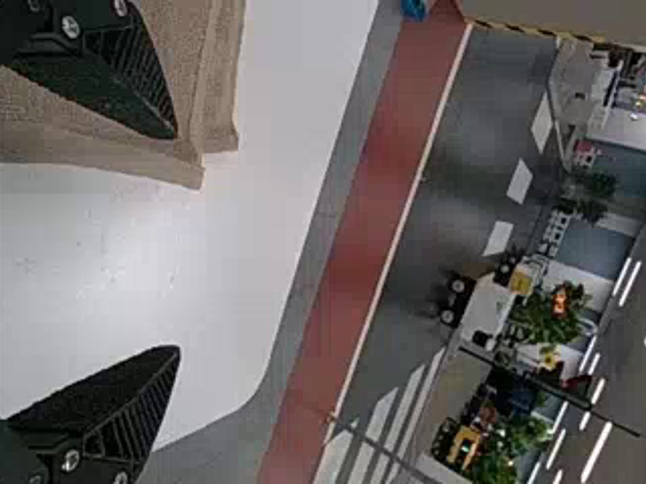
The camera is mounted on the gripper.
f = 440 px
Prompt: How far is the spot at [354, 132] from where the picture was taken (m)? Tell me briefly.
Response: Looks like 2.05 m.

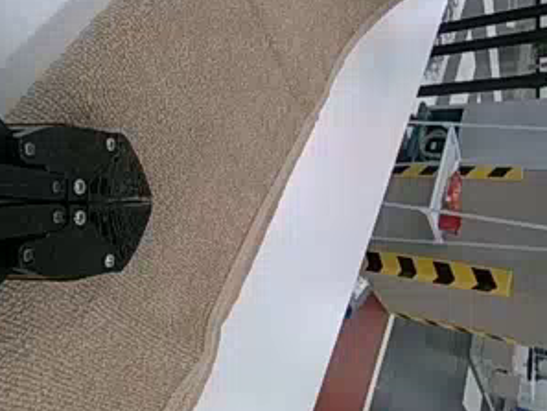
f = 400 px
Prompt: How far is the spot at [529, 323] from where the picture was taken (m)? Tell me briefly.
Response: Looks like 2.03 m.

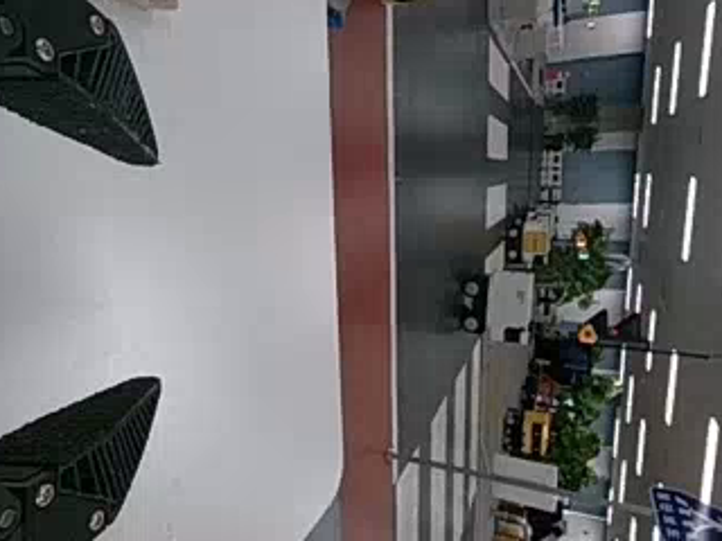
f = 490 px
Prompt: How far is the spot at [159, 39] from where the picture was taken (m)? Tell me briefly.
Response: Looks like 0.30 m.

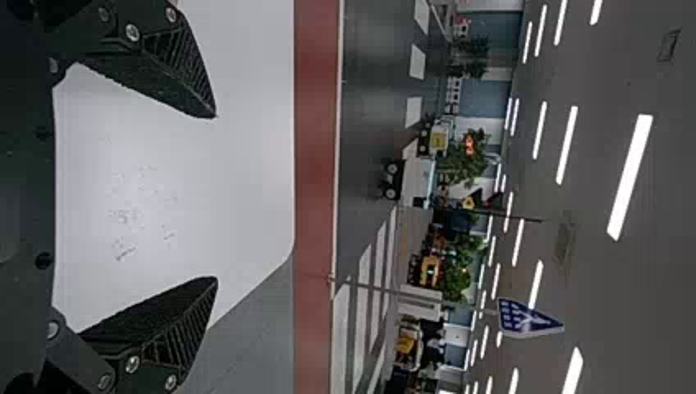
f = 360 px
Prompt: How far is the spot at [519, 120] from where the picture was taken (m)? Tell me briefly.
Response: Looks like 11.08 m.

